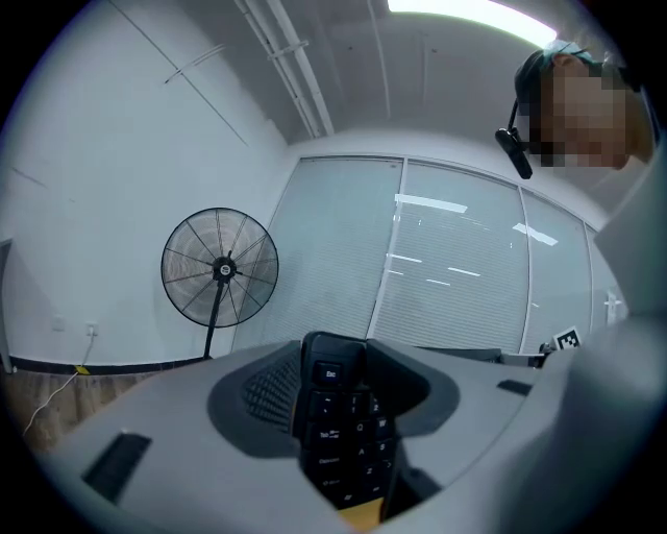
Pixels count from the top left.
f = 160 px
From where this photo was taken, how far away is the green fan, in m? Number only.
No green fan in this image.
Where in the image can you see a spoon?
Not visible.
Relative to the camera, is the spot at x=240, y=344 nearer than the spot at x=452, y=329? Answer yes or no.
No.
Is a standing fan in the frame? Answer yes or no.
Yes.
